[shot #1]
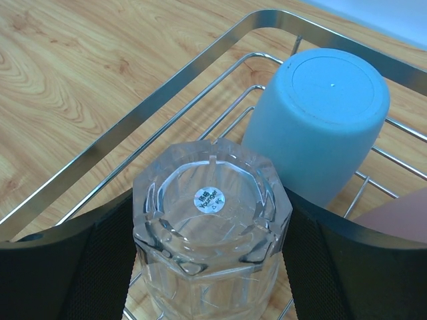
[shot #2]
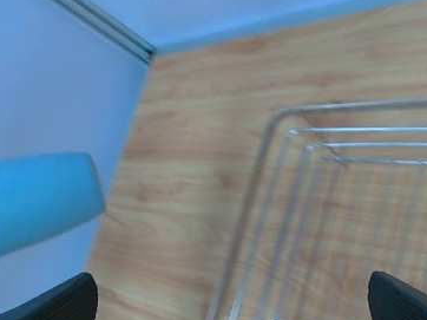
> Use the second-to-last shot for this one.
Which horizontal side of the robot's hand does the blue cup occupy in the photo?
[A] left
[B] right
B
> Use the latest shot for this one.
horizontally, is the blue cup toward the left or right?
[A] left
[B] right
A
